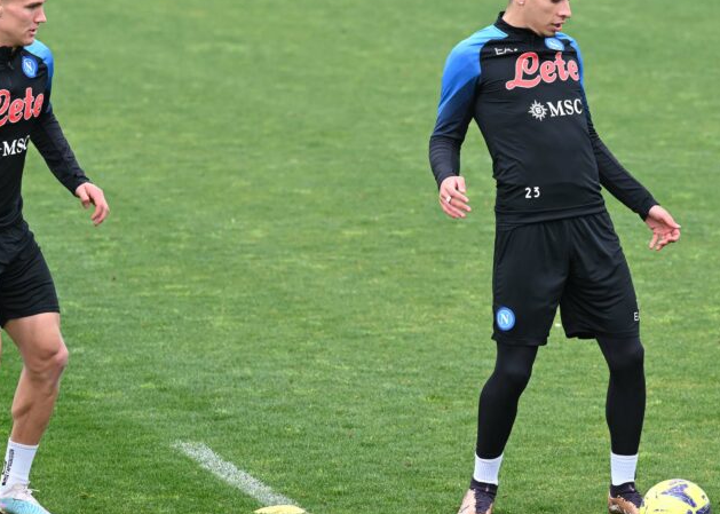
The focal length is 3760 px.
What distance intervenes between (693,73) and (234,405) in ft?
60.6

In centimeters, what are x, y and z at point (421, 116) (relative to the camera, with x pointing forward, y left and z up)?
(3331, -55, 125)

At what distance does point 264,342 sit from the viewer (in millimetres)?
21178

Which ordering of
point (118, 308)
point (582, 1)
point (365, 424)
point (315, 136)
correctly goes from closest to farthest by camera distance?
point (365, 424) < point (118, 308) < point (315, 136) < point (582, 1)

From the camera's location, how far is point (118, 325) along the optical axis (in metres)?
21.9

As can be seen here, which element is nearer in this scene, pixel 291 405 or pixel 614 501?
pixel 614 501

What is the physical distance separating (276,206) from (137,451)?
10117mm

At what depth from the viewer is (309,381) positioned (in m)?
19.7

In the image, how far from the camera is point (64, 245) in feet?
83.4

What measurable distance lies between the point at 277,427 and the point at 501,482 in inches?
74.2

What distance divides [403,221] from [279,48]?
12.0 m

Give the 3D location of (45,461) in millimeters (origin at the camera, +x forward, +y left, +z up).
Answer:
(17187, 1438, -936)

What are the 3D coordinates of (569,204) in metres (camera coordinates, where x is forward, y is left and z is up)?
(15.20, -0.85, 0.21)

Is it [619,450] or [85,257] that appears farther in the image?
[85,257]

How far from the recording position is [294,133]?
32038mm

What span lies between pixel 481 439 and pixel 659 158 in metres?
15.1

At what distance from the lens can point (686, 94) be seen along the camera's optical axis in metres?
35.0

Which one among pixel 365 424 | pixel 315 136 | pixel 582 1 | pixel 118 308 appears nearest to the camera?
pixel 365 424

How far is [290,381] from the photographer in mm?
19739

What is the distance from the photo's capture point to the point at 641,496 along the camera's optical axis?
1574 cm

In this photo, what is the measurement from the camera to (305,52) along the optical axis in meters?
38.3

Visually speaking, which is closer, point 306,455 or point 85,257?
point 306,455

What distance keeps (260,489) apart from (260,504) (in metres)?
0.38
